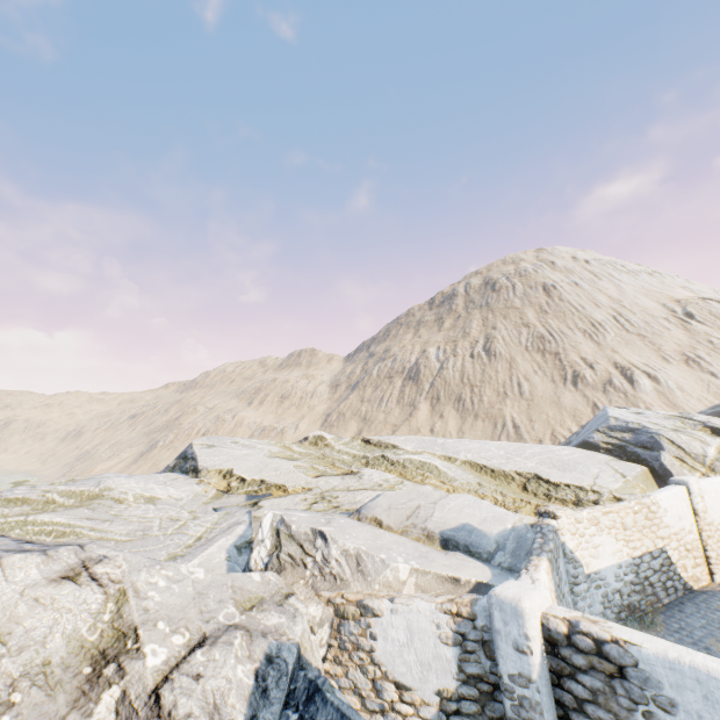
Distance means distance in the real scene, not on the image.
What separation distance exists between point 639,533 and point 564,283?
72.5 meters

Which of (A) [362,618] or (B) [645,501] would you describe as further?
(B) [645,501]

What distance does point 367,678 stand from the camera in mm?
6280

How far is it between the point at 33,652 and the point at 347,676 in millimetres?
4657

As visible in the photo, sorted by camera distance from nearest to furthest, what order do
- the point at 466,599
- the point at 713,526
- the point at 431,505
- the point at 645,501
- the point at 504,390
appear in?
1. the point at 466,599
2. the point at 431,505
3. the point at 645,501
4. the point at 713,526
5. the point at 504,390

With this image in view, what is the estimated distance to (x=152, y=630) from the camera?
503cm

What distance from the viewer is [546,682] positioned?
4932 millimetres

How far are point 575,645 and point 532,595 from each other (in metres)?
0.70

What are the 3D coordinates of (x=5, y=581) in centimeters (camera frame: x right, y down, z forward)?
(-462, 289, 487)

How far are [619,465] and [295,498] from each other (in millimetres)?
15082

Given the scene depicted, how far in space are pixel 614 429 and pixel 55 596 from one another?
940 inches

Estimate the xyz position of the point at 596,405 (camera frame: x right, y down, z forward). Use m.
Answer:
(28.58, 5.62, 44.54)

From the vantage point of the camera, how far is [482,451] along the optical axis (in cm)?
1755

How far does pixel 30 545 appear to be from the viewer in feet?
18.5

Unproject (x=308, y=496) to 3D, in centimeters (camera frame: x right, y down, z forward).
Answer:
(-180, 481, 1300)

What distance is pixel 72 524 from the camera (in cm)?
1074

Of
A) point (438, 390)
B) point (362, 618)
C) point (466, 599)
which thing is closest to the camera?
point (466, 599)

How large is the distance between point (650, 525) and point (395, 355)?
222 feet

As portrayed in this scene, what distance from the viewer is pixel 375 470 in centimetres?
1523

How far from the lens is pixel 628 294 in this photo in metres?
67.7

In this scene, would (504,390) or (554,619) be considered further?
(504,390)

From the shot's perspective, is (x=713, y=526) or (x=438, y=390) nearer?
(x=713, y=526)

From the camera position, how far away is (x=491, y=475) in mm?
15949
